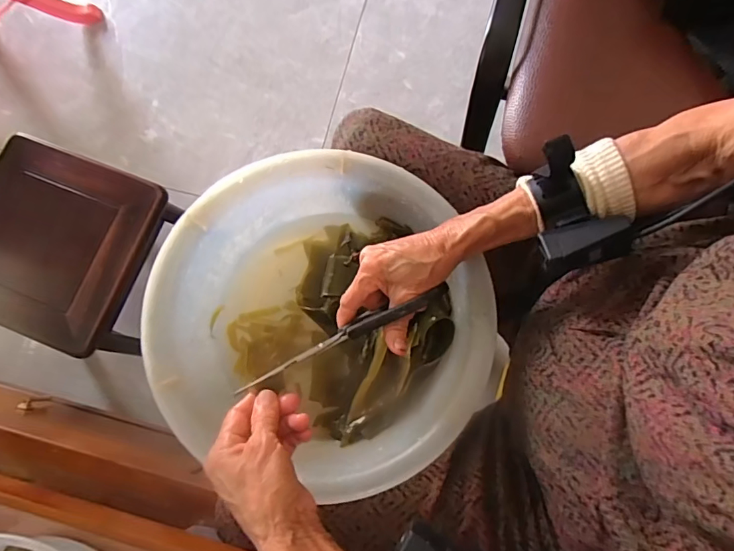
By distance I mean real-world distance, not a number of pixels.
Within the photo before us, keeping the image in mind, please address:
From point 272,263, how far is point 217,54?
28.38 inches

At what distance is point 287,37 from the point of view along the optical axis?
1036 millimetres

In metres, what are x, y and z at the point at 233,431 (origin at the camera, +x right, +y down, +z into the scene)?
(-0.103, 0.120, 0.362)

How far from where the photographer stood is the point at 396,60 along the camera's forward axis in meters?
1.01

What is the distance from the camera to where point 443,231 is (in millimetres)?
406

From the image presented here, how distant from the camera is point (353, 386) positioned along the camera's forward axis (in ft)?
1.70

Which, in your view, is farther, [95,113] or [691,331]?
[95,113]

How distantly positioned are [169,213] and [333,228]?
35.8 centimetres

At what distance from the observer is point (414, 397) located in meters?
0.49

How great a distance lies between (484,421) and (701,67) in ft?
1.43

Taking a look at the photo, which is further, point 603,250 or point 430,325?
point 430,325

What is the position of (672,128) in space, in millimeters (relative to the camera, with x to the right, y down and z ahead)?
(235, -113, 350)

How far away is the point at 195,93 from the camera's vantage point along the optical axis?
103.8 centimetres

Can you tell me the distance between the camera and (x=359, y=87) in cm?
99.8

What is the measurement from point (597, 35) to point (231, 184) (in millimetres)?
411

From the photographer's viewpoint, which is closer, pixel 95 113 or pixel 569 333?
pixel 569 333

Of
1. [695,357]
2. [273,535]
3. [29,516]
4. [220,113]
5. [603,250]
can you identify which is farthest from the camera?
[220,113]

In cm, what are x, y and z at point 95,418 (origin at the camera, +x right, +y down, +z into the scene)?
(-45.4, 24.0, 79.6)

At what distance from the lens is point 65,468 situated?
611 mm

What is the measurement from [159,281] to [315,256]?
175mm

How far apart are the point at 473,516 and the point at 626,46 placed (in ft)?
1.62

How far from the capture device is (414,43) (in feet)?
3.33

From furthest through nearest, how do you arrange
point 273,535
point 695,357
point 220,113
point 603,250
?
point 220,113 → point 603,250 → point 273,535 → point 695,357
